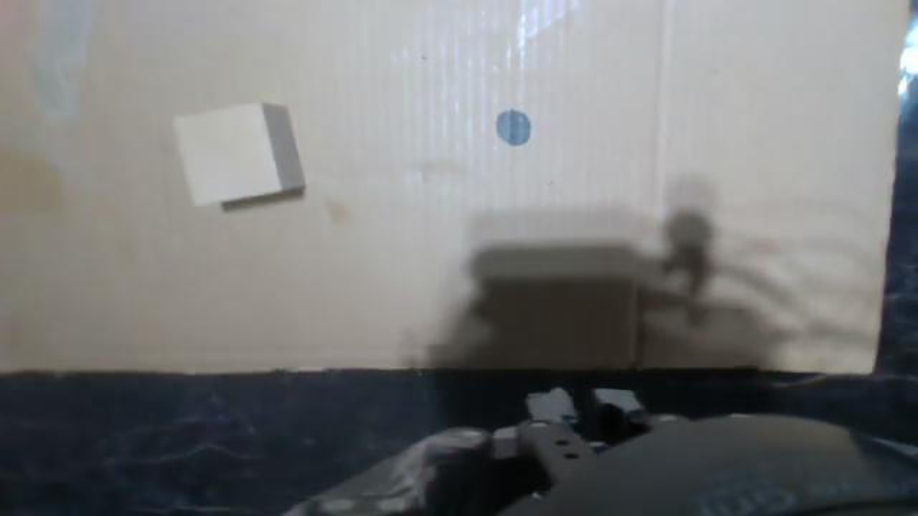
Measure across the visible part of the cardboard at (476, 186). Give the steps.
Real size ≈ 54.6 cm
Opposite edges: (15, 186), (891, 186)
Size in the image = 891 − 15 = 876 px
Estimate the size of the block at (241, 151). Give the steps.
Real size ≈ 6.3 cm
Opposite edges: (183, 163), (295, 142)
Size in the image = √((295 − 183)² + (163 − 142)²) = 114 px
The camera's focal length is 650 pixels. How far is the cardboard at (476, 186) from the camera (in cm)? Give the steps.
Distance = focal length × real size ÷ size in the image = 650 × 54.6 ÷ 876 = 40.5 cm
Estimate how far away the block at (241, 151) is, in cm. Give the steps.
Distance = focal length × real size ÷ size in the image = 650 × 6.3 ÷ 114 = 35.9 cm
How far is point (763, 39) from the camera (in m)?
0.385
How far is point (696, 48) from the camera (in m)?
0.387
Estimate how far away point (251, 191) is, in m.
0.358
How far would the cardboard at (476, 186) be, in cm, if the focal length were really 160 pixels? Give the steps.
Distance = focal length × real size ÷ size in the image = 160 × 54.6 ÷ 876 = 10.0 cm
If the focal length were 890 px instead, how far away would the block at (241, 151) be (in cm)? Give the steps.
Distance = focal length × real size ÷ size in the image = 890 × 6.3 ÷ 114 = 49.2 cm
